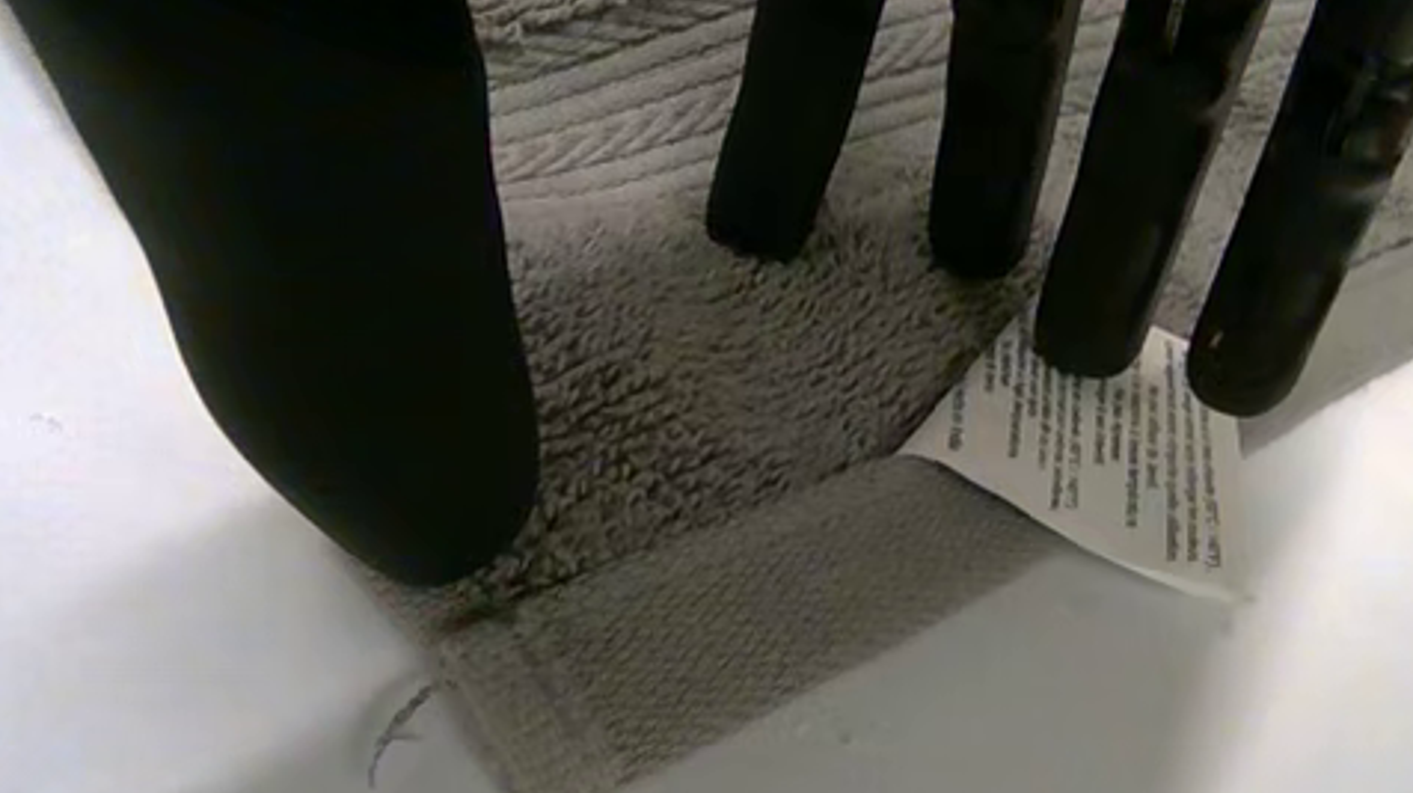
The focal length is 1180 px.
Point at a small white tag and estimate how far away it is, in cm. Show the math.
Position in the image: (1126, 464)
Opposite edges: (976, 362), (1236, 499)
Apparent size = sqrt((1236 - 976)**2 + (499 - 362)**2) = 294 px
Real size ~ 4.1 cm
Distance from the camera = focal length * real size / apparent size = 1180 * 4.1 / 294 = 16.5 cm
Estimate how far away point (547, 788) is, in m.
0.109
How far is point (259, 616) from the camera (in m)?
0.113
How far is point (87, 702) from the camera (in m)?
0.104
